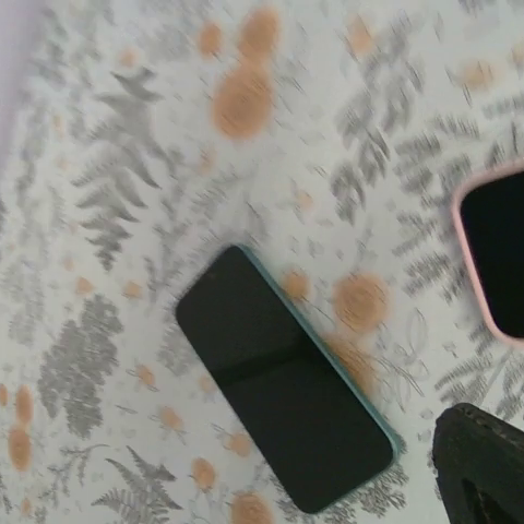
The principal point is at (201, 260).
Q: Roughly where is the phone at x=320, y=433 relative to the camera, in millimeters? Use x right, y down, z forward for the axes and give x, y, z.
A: (62, 90, 246)
